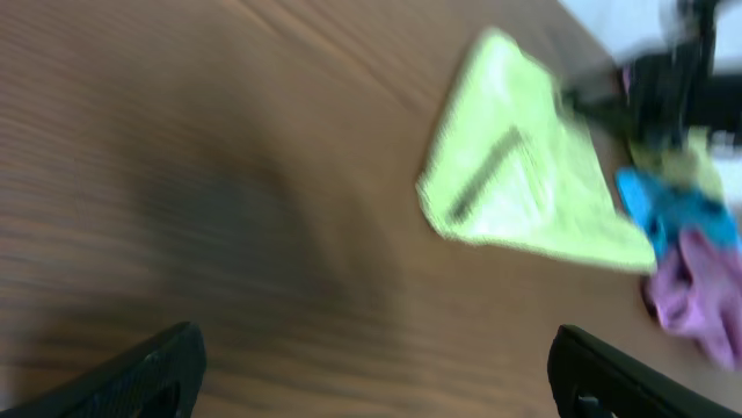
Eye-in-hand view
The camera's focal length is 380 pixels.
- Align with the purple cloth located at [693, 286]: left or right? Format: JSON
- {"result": "right"}
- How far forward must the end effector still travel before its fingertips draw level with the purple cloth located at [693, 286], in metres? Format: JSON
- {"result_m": 0.245}
